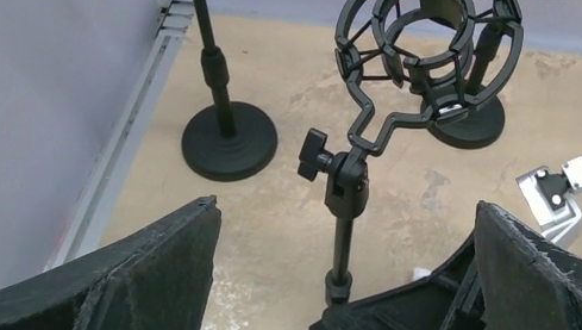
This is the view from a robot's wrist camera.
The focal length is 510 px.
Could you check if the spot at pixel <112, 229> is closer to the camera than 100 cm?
yes
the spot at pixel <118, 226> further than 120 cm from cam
no
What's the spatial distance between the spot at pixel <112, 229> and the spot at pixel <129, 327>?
about 49.9 cm
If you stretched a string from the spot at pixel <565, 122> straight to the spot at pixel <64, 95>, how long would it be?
about 60.8 cm
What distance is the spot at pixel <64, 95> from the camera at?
about 59.3 cm
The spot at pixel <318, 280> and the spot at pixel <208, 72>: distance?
about 23.4 cm
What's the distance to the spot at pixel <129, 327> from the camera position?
about 9.8 cm
